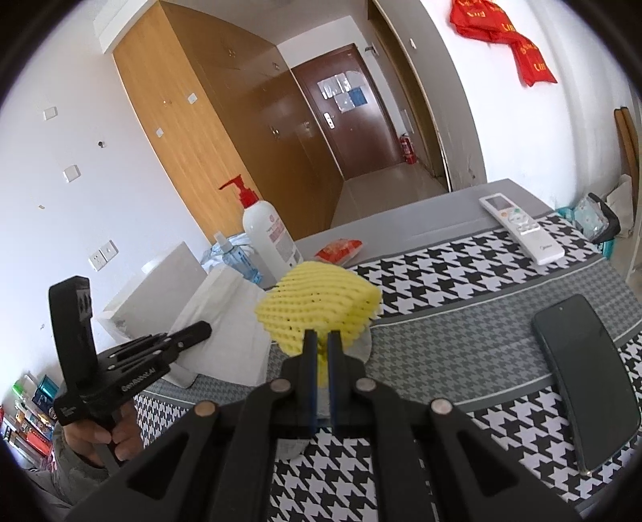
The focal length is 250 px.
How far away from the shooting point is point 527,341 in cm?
15.9

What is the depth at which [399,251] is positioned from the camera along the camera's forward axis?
0.359 m

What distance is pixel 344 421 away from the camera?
63mm

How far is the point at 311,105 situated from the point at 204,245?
9.102ft

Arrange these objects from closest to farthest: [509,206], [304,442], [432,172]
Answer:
[304,442]
[509,206]
[432,172]

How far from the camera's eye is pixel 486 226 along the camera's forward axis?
0.308 m

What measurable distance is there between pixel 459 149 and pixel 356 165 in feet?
8.058

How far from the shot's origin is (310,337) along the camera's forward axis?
0.333 ft

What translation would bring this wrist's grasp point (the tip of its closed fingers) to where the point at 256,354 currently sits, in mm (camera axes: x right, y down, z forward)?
(-73, 54, 129)

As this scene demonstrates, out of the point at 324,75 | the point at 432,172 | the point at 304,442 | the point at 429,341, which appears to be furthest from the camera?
the point at 324,75

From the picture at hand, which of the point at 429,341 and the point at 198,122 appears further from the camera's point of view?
the point at 198,122

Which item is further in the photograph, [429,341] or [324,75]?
[324,75]

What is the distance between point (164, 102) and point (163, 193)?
25.37 inches

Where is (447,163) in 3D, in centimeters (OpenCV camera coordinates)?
(103.0, -89.8, 168.0)

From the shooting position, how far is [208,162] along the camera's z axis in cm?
132.0

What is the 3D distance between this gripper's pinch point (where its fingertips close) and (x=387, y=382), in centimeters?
11.5

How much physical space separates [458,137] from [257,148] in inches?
51.84

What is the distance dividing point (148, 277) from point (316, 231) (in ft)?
6.195

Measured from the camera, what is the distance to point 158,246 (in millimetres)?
1274

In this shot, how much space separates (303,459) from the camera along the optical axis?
172 millimetres

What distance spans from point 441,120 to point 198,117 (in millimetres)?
1610

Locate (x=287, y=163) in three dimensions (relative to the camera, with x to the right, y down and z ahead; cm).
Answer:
(-28.2, -91.9, 189.7)

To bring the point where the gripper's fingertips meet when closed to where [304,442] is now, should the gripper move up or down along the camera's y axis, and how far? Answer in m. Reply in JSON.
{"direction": "down", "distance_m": 0.111}

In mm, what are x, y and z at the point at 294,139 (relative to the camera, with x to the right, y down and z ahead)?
(-269, -1335, 2181)

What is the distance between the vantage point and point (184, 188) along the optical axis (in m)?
1.452

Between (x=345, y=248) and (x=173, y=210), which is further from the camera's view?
(x=173, y=210)

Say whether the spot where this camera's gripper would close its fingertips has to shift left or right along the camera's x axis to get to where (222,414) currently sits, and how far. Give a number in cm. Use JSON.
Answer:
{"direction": "left", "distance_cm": 3.3}
